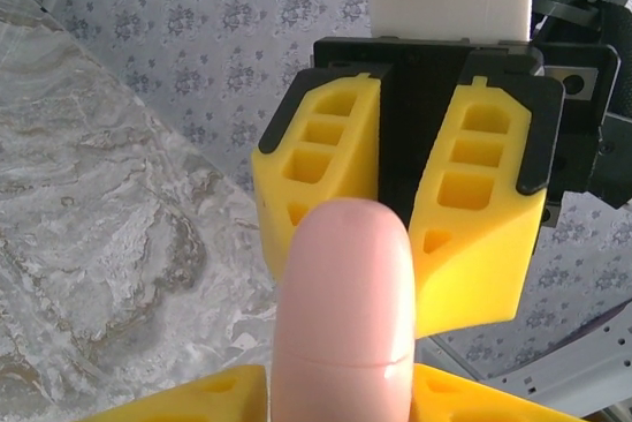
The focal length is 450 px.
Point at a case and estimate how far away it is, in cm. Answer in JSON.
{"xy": [347, 333], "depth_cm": 6.4}
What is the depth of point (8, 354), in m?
0.33
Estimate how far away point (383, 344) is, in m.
0.06
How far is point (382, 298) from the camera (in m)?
0.07
